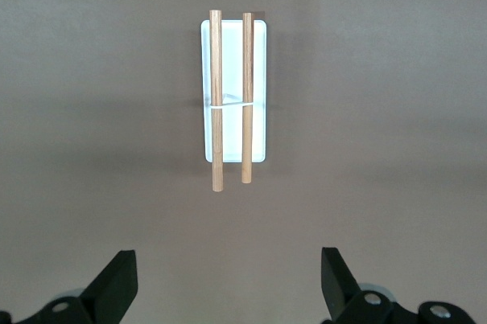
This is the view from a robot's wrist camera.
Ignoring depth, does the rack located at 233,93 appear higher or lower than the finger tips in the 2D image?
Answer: Higher.
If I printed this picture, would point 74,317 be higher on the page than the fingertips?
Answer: No.
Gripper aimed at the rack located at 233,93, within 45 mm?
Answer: No
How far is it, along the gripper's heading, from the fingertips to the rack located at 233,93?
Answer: 36.1 cm.
